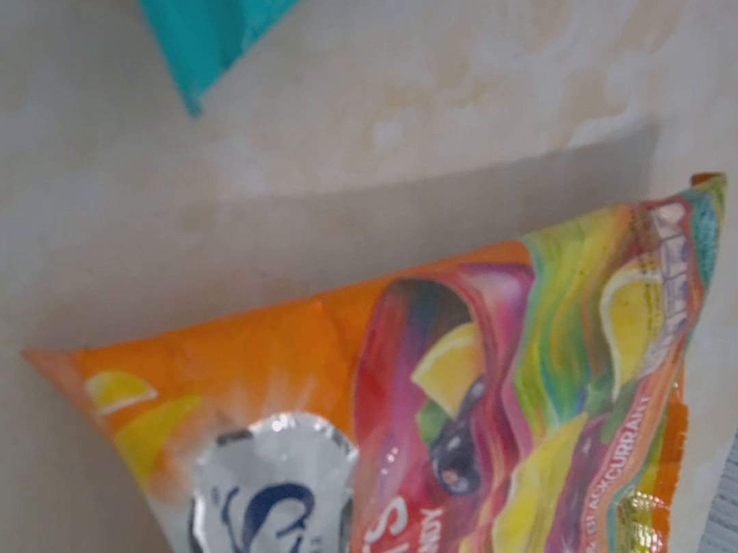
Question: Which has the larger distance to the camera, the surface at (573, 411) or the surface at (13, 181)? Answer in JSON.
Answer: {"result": "surface at (573, 411)"}

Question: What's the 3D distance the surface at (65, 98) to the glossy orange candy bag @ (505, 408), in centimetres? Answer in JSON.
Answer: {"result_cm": 9.8}

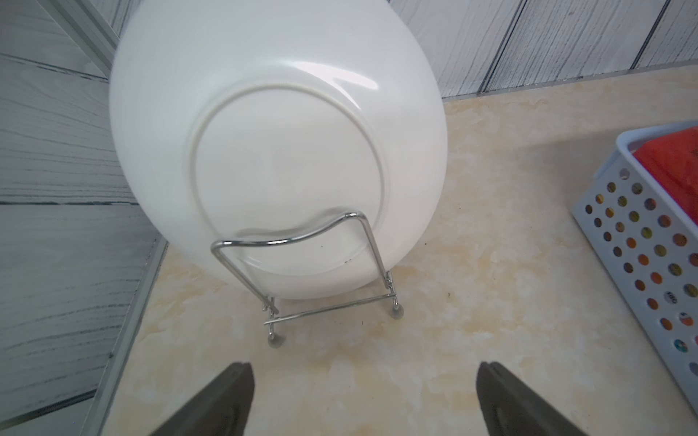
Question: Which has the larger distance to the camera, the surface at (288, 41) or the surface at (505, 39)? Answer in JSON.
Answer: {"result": "surface at (505, 39)"}

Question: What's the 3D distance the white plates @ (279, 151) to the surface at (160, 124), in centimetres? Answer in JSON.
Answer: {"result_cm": 5.6}

